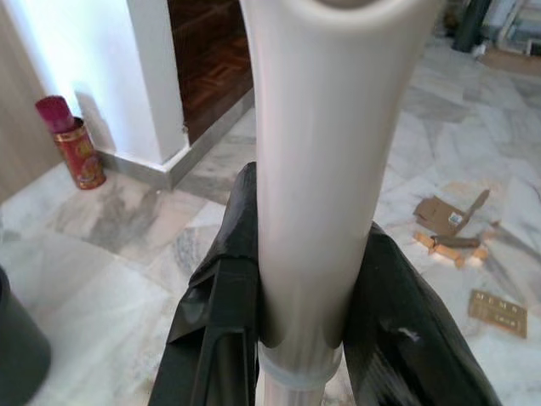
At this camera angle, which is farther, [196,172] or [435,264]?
[196,172]

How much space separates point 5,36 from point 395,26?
1.265 meters

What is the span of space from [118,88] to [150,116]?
4.53 inches

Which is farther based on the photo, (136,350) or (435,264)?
(435,264)

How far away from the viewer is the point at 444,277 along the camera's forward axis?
1005 millimetres

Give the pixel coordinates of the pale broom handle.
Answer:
[330,168]

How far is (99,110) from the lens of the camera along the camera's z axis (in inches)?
42.67

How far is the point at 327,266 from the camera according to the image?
0.062 m

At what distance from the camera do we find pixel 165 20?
3.108 feet

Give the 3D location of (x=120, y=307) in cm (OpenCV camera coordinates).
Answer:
(-39.6, 27.7, 89.8)

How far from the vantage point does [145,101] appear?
99.0 cm

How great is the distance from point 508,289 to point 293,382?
3.756 ft

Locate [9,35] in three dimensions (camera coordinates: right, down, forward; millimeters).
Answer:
(-741, -478, 976)

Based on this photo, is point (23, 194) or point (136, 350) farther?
point (23, 194)

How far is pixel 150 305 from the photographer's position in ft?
2.971

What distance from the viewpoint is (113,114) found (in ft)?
3.521

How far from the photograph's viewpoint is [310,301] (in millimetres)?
67

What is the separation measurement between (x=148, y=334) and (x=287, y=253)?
0.914 meters
